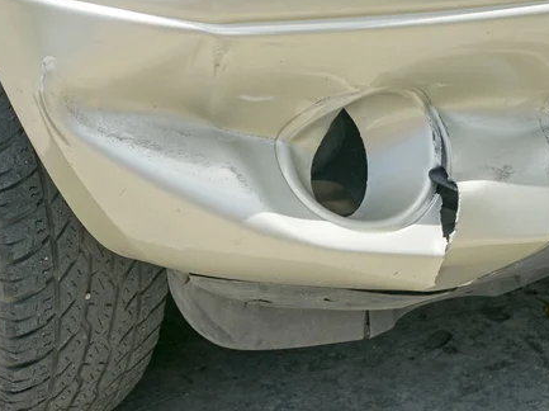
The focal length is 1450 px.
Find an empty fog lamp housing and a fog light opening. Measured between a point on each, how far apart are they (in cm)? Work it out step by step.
Empty fog lamp housing: pixel (365, 159), depth ~ 157.5 cm
Fog light opening: pixel (340, 168), depth ~ 161.1 cm
Offset in the image plane ~ 2.7 cm
Depth offset = 161.1 - 157.5 = 3.6 cm
Distance = sqrt(offset in the image plane**2 + depth offset**2) = sqrt(2.7**2 + 3.6**2) = 4.5 cm
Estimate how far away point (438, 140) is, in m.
1.489
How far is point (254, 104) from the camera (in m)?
1.450
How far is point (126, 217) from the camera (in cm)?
147.5
